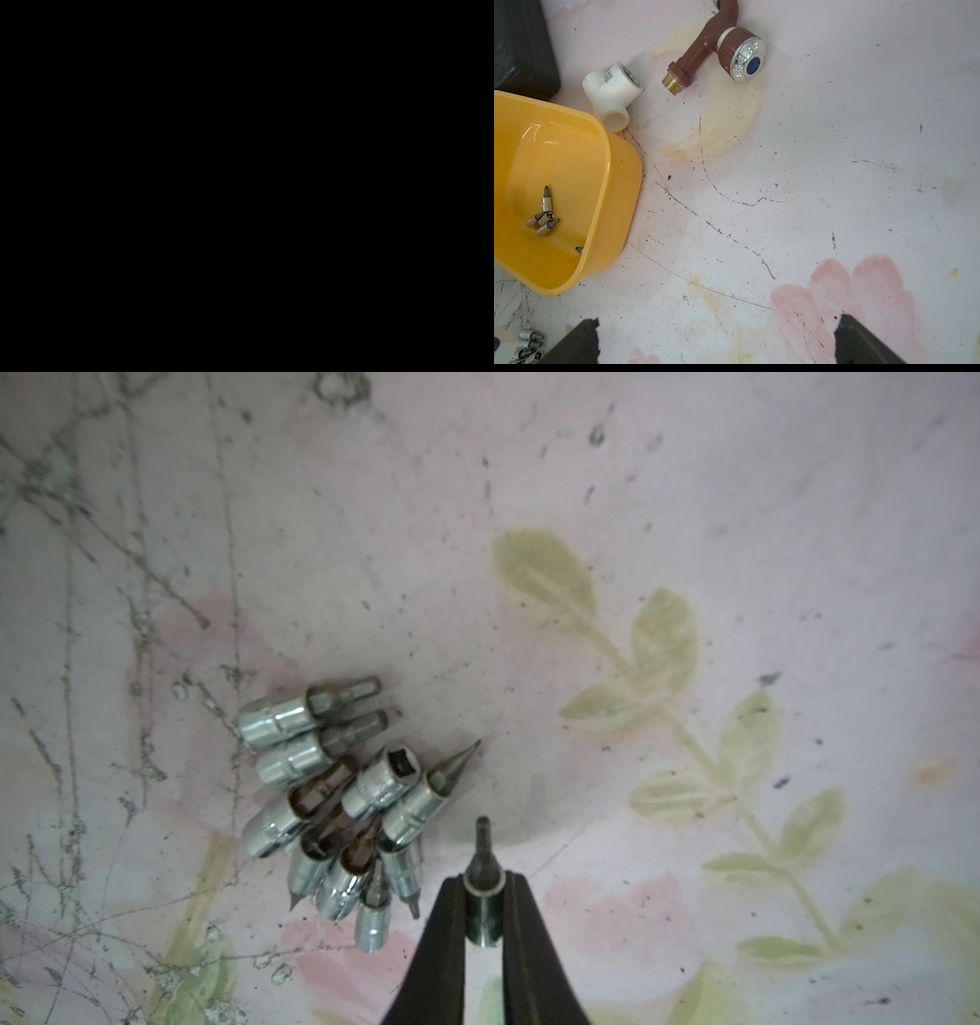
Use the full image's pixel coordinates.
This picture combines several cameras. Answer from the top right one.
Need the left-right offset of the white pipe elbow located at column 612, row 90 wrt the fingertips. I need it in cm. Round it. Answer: left: 11
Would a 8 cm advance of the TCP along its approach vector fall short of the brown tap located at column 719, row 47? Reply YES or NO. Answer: YES
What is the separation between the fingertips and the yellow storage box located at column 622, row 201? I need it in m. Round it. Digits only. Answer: 0.18
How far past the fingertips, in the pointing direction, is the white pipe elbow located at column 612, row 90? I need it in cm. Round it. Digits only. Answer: 22
